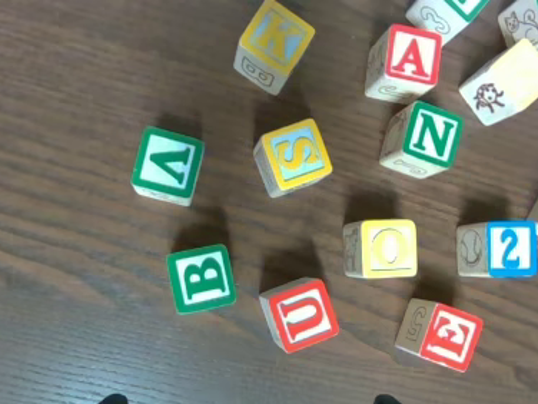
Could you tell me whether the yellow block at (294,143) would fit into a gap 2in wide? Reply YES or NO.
YES.
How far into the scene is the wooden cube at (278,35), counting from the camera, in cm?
23.4cm.
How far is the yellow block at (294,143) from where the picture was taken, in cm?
23.5cm.
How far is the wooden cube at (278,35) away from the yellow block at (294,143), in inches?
2.2in.
